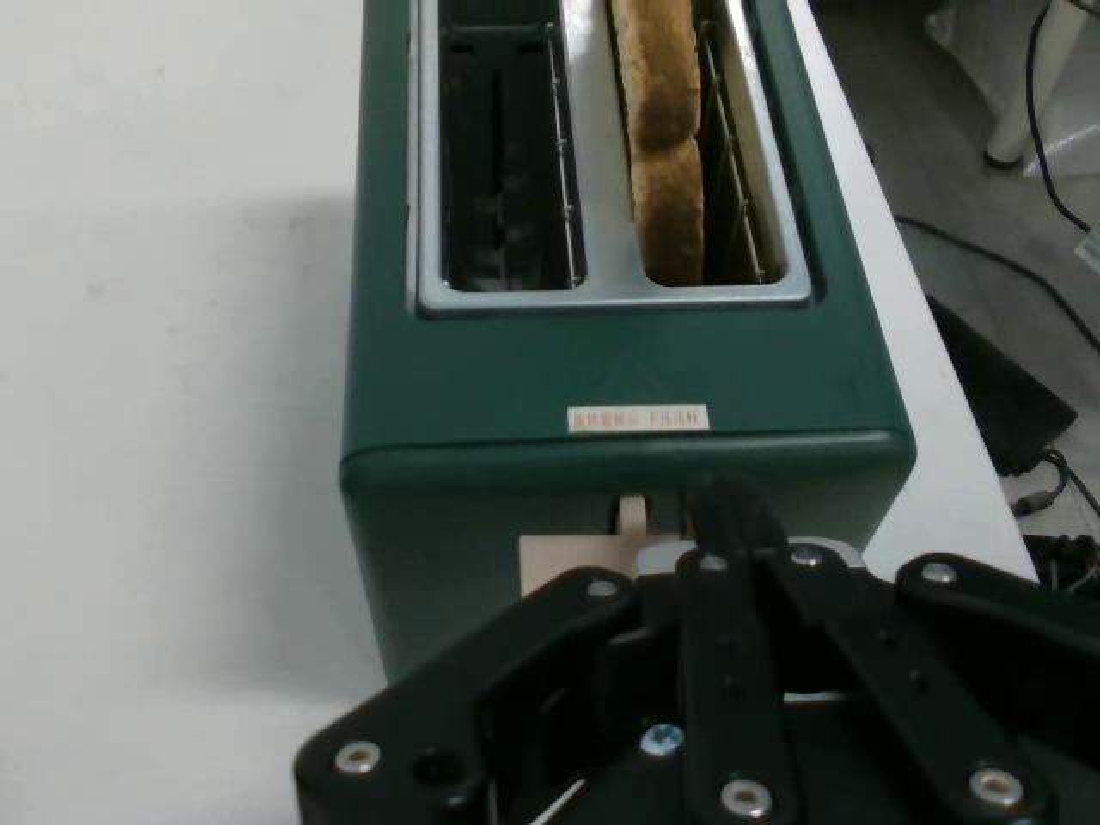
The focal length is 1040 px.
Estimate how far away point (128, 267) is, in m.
0.453
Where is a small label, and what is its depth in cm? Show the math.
Position in the image: (650, 416)
Opposite edges: (569, 420), (706, 417)
Span in the image = √((706 - 569)² + (420 - 417)²) = 137 px
Physical span ≈ 3.0 cm
Distance from the camera = focal length × physical span / span in the image = 1040 × 3.0 / 137 = 22.8 cm
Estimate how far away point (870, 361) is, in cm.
23.9
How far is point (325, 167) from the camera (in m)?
0.490
